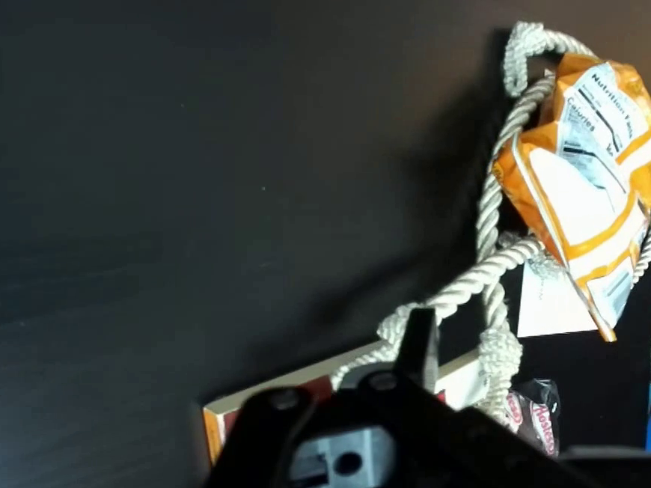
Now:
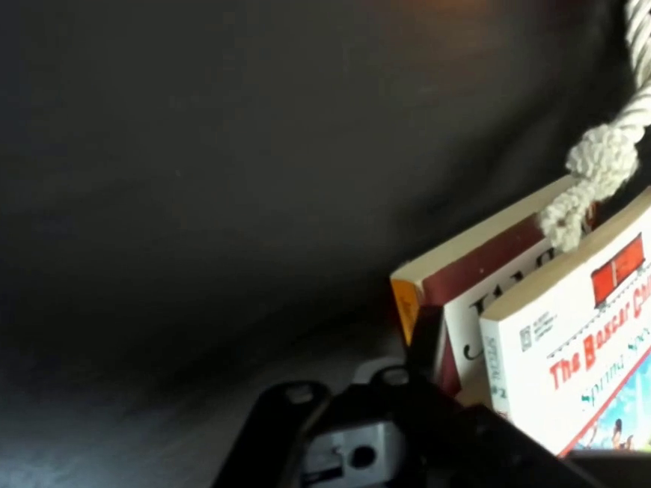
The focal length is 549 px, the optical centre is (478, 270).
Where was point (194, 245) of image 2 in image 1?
[21, 374]
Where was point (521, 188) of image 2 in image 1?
[357, 340]
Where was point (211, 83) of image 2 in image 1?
[65, 260]
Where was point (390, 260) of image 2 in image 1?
[208, 393]
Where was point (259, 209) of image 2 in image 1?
[87, 349]
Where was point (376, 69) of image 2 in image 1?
[219, 249]
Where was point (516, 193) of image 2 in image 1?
[351, 343]
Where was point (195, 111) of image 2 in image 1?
[47, 279]
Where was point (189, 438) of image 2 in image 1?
out of view
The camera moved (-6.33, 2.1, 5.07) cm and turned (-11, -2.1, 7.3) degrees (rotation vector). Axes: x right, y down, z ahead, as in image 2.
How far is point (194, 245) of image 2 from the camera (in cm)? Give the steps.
Same point in image 1: (21, 374)
Lens distortion: small
Corrected for the turn = (21, 374) rotated by (11, 2.1, -7.3) degrees = (75, 319)
Disparity in x = 75 − 194 = -119 px
Pixels from centre = 75 − 478 = -403 px
Depth = (focal length × move right − pixels from centre × move ahead) ÷ disparity = (549 × (-6.33) − (-403) × 5.07) ÷ (-119) = (-3475.17 − (-2043.21)) ÷ (-119) = -1431.96 ÷ (-119) = 12.0 cm
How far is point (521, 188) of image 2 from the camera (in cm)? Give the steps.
Same point in image 1: (357, 340)
Lens distortion: small
Corrected for the turn = (357, 340) rotated by (11, 2.1, -7.3) degrees = (382, 248)
Disparity in x = 382 − 521 = -139 px
Pixels from centre = 382 − 478 = -96 px
Depth = (focal length × move right − pixels from centre × move ahead) ÷ disparity = (549 × (-6.33) − (-96) × 5.07) ÷ (-139) = (-3475.17 − (-486.72)) ÷ (-139) = -2988.45 ÷ (-139) = 21.5 cm
